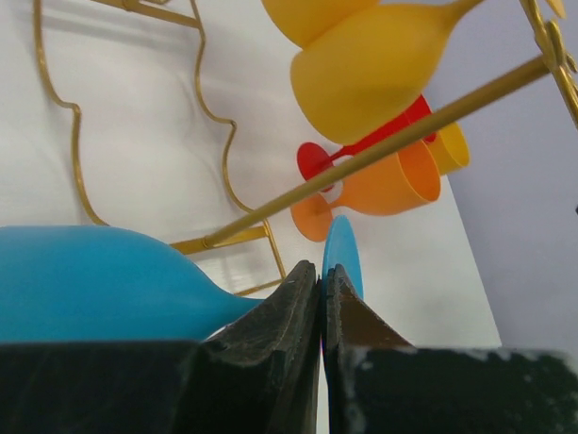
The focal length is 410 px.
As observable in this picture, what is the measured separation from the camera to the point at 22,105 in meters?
0.351

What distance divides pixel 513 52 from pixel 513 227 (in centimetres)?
36.9

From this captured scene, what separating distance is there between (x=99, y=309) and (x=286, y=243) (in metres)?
0.346

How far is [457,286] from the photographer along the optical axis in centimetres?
75.1

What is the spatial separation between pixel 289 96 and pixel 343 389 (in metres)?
0.583

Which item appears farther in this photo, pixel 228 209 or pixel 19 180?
pixel 228 209

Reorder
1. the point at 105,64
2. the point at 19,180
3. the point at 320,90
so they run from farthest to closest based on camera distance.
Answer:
the point at 105,64
the point at 19,180
the point at 320,90

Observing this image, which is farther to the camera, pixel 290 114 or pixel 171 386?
pixel 290 114

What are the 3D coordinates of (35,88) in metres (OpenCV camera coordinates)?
(-0.207, -0.106, 0.362)

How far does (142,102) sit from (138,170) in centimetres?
7.6

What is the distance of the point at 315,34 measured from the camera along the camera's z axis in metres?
0.313

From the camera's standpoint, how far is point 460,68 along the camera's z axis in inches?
35.07

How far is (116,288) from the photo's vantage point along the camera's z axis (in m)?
0.156

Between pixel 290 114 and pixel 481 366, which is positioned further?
pixel 290 114

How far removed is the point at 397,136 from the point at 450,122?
1.19 inches

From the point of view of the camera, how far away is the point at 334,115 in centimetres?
29.5

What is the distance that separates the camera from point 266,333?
0.276 feet

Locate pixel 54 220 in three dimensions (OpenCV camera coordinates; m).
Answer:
(-0.180, 0.003, 0.339)

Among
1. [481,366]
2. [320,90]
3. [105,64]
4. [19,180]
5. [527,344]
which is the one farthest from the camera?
[527,344]

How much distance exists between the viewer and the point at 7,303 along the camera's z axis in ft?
0.514

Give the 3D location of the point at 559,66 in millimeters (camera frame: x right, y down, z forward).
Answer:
(118, -66, 166)

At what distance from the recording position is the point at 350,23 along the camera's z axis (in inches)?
10.94

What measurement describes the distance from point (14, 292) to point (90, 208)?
20.9cm
